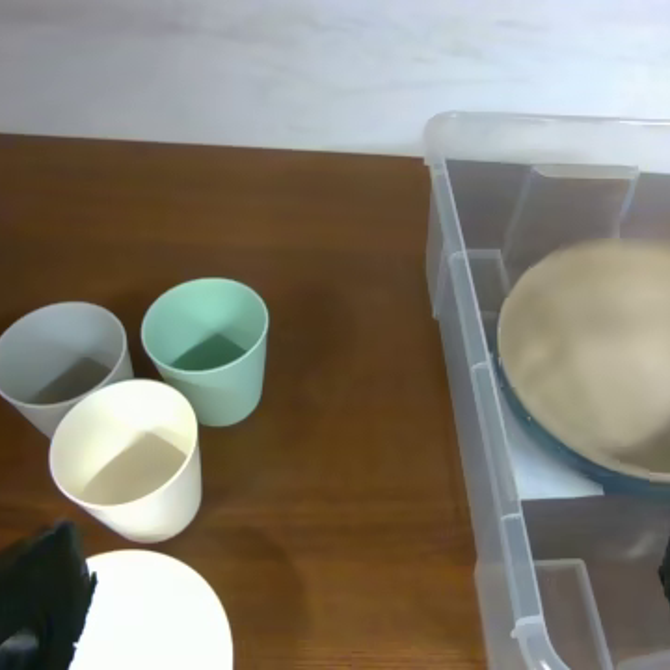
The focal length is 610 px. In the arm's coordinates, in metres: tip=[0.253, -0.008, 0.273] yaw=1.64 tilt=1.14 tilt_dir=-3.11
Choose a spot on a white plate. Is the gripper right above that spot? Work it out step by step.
White plate: pixel (155, 626)
Where the gripper would land: below the image
Gap right in the image ≈ -0.102 m
Gap up in the image ≈ 0.051 m
Image right, in the arm's axes = (cos(yaw), sin(yaw)) = (cos(1.64), sin(1.64)) = (-0.069, 0.998)
Image up, in the arm's axes = (-sin(yaw), cos(yaw)) = (-0.998, -0.069)
Move = gap right * image right + gap up * image up = -0.102 * (-0.069, 0.998) + 0.051 * (-0.998, -0.069) = (-0.044, -0.105) m
Target = tip + move = (0.253, -0.008) + (-0.044, -0.105) = (0.209, -0.113) m
Length of the move = sqrt((-0.044)^2 + (-0.105)^2) = 0.114 m
Lined up (within 0.02 m)? 0.114 >= 0.02, so no
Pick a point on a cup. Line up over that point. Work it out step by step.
Cup: pixel (205, 324)
Where the gripper would land: below the image
Gap right in the image ≈ -0.103 m
Gap up in the image ≈ 0.237 m
Image right, in the arm's axes = (cos(yaw), sin(yaw)) = (cos(1.64), sin(1.64)) = (-0.069, 0.998)
Image up, in the arm's axes = (-sin(yaw), cos(yaw)) = (-0.998, -0.069)
Move = gap right * image right + gap up * image up = -0.103 * (-0.069, 0.998) + 0.237 * (-0.998, -0.069) = (-0.229, -0.119) m
Target = tip + move = (0.253, -0.008) + (-0.229, -0.119) = (0.024, -0.127) m
Length of the move = sqrt((-0.229)^2 + (-0.119)^2) = 0.258 m
Lined up before the move (within 0.02 m)? 0.258 >= 0.02, so no
